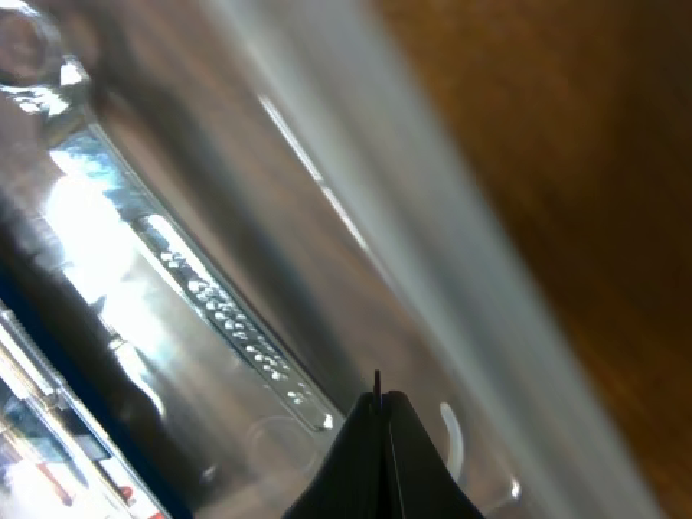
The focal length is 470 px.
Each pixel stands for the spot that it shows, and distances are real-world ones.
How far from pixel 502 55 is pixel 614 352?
0.09 meters

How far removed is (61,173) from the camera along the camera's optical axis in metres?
0.12

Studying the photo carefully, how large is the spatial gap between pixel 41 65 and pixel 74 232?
0.129 ft

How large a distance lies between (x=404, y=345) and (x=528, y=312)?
35 millimetres

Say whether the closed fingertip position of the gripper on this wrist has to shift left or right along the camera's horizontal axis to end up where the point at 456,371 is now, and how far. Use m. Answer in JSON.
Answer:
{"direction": "right", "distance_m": 0.024}

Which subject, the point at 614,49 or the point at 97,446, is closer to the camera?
the point at 614,49

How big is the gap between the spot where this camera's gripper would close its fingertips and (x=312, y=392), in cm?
3.9

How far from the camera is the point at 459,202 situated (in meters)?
0.12

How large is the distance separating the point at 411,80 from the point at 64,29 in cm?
8.1

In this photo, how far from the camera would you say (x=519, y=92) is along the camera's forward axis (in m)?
0.11

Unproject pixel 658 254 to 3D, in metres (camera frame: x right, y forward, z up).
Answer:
(0.085, 0.121, 0.001)

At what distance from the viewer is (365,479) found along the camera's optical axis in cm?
6.2

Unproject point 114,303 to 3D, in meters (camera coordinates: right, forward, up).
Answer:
(-0.059, 0.124, -0.011)

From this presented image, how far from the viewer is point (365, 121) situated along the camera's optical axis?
0.374 ft

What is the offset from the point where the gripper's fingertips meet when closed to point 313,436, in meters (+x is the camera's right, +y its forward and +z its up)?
(-0.016, 0.038, -0.015)

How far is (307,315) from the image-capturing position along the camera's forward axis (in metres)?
0.13

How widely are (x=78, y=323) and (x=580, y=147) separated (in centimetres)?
13.6

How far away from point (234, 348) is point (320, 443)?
3.7 cm

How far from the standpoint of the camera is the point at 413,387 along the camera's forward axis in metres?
0.13

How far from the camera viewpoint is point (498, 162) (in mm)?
116

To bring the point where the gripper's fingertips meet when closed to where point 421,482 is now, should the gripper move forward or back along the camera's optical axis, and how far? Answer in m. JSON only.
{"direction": "back", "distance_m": 0.033}

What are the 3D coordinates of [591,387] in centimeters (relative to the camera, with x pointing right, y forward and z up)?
(7.1, 13.0, -3.7)

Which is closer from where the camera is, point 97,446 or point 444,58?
point 444,58

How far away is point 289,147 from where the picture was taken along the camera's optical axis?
11.6cm
